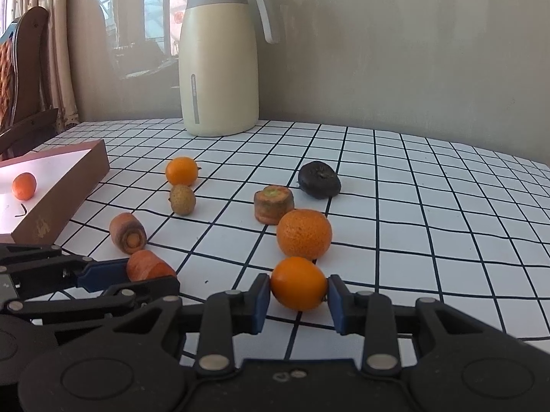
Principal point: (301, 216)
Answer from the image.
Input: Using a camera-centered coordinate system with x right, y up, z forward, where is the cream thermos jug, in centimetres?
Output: (-12.2, 24.4, 36.2)
